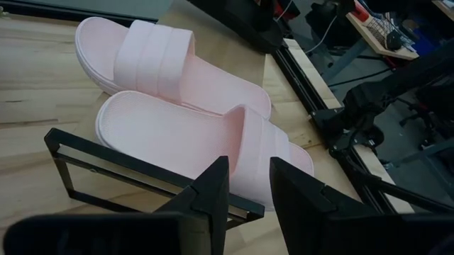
A gripper closing on the strap seen at (157, 47) needs an opening of about 69 mm.
The photo places the strap seen at (157, 47) at a depth of 245 mm.
As far as I can tell, the pink slide seen at (139, 59) is 241 mm from the camera.
